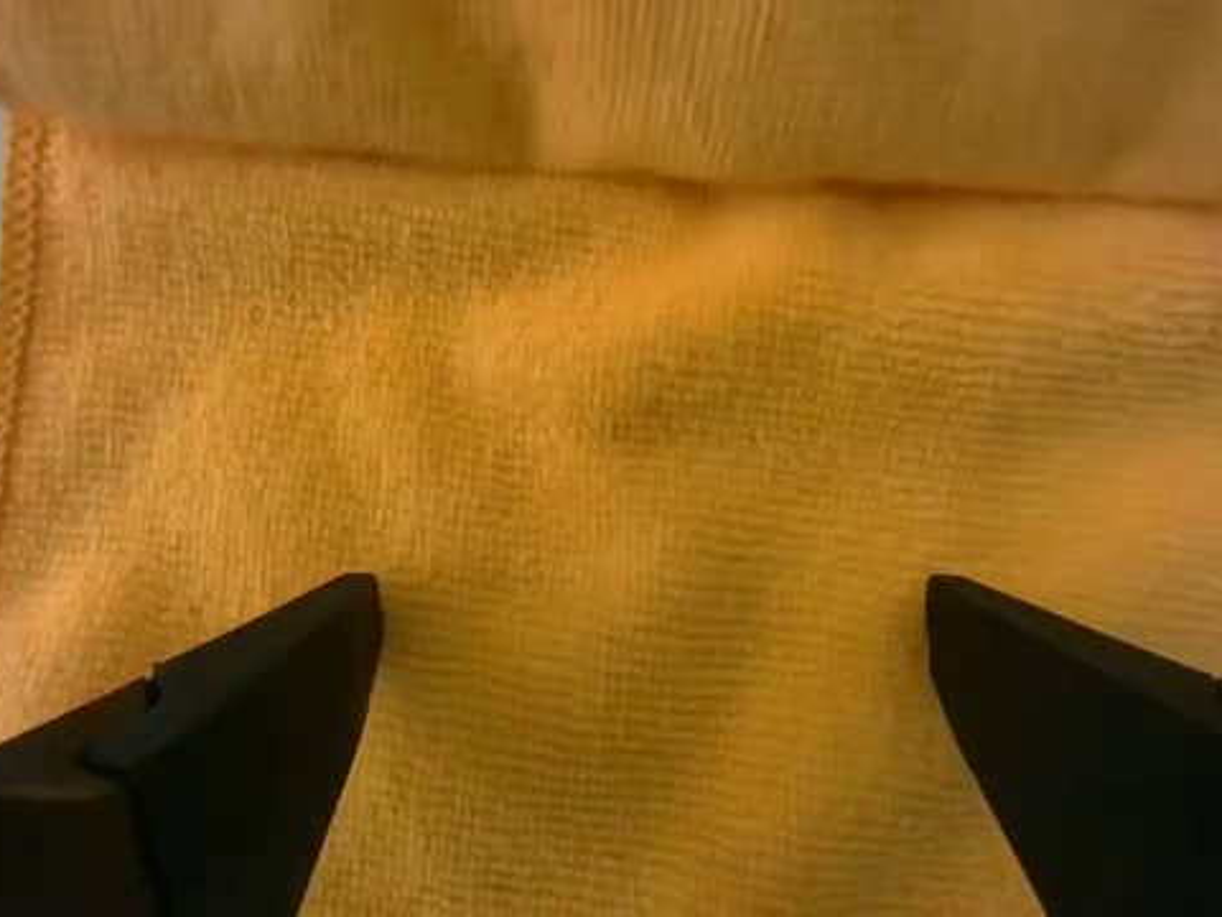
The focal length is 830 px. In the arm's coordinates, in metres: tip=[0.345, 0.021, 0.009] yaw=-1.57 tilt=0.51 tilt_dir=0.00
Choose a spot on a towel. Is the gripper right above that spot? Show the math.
Towel: pixel (614, 385)
Where the gripper would land: (656, 610)
Gap right in the image: about -0.006 m
Gap up in the image: about 0.030 m
Image right, in the arm's axes = (cos(yaw), sin(yaw)) = (cos(-1.57), sin(-1.57)) = (0.001, -1.000)
Image up, in the arm's axes = (-sin(yaw), cos(yaw)) = (1.000, 0.001)
Move = gap right * image right + gap up * image up = -0.006 * (0.001, -1.000) + 0.030 * (1.000, 0.001) = (0.030, 0.006) m
Target = tip + move = (0.345, 0.021) + (0.030, 0.006) = (0.375, 0.027) m
Length of the move = sqrt(0.030^2 + 0.006^2) = 0.031 m
Lined up (within 0.02 m)? 0.031 >= 0.02, so no
